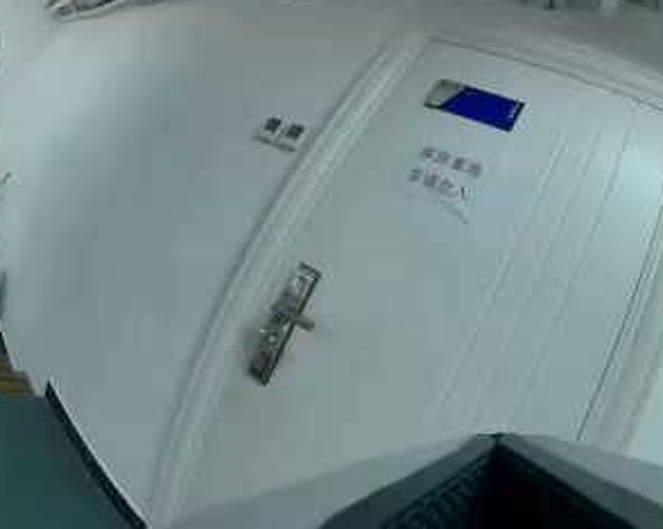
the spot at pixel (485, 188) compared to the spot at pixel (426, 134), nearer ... the spot at pixel (485, 188)
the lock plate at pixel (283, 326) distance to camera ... 96.3 cm
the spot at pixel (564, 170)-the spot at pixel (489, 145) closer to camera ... the spot at pixel (564, 170)
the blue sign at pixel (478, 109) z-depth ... 89.1 cm
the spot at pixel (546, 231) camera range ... 70.4 cm
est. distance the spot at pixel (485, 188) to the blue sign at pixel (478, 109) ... 27.5 cm
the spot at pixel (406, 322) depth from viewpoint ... 81.1 cm
